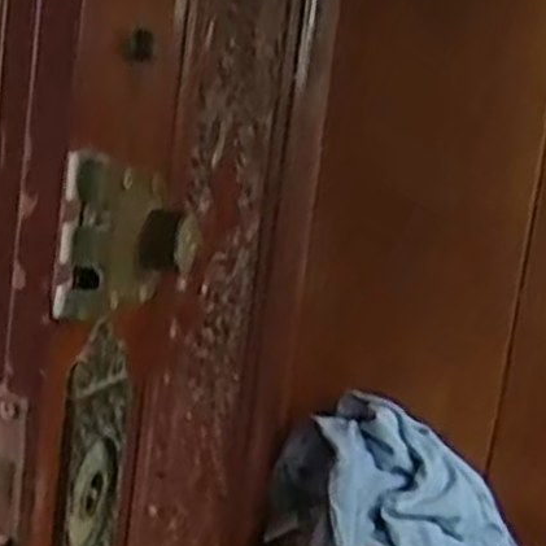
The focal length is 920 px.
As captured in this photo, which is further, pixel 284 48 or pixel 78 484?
pixel 284 48

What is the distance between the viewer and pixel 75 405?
1.533ft

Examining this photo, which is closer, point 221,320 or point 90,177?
point 90,177

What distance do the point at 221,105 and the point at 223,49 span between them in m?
0.04

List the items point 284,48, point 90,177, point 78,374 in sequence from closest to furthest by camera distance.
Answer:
point 90,177, point 78,374, point 284,48

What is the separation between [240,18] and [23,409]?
0.42 meters

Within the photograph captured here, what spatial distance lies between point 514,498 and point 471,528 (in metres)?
0.36

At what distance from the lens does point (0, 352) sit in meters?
0.45

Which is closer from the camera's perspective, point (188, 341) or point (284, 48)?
point (188, 341)

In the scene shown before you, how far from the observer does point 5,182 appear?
446 millimetres

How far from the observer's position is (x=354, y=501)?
40.25 inches

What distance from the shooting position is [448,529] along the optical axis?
40.93 inches

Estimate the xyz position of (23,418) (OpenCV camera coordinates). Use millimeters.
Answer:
(-121, 70, 443)

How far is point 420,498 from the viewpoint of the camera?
103.2 cm

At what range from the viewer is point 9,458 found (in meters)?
0.45

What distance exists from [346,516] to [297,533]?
91 millimetres

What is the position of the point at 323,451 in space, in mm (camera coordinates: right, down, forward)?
(59, 210, 1072)

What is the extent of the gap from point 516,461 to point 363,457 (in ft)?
1.23

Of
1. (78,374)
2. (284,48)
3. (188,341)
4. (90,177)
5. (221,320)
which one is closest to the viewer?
(90,177)

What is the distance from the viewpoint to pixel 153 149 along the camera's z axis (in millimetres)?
539

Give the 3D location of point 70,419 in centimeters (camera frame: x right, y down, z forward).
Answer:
(-10.3, 7.4, 46.4)

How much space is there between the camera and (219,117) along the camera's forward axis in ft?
2.35

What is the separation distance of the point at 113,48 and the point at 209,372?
374 mm
